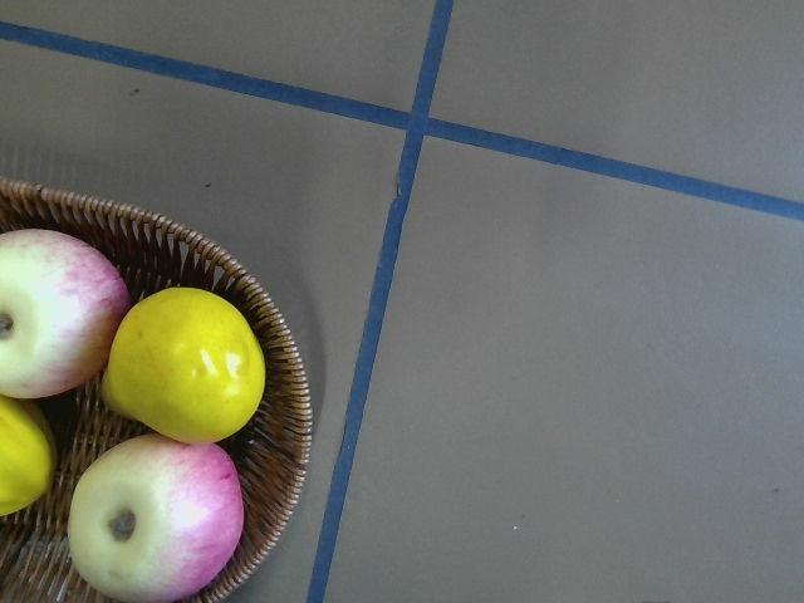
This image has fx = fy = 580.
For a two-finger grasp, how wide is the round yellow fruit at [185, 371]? ~0.073 m
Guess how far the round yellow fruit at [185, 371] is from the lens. ~0.261 m
